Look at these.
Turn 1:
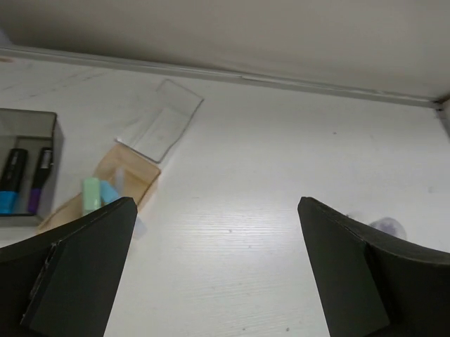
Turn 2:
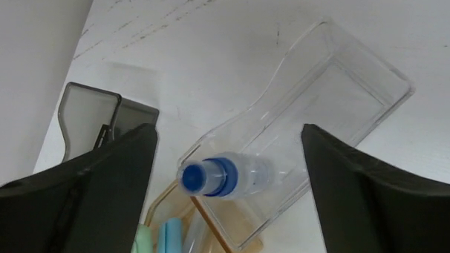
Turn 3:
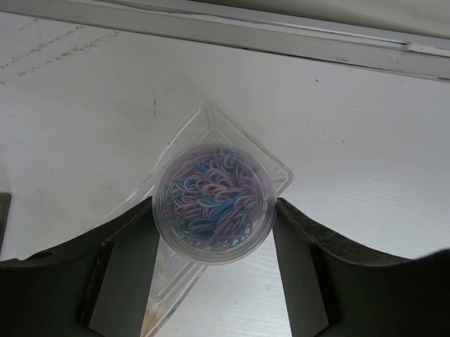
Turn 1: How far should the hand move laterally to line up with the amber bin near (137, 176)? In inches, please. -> That's 5.6 inches to the left.
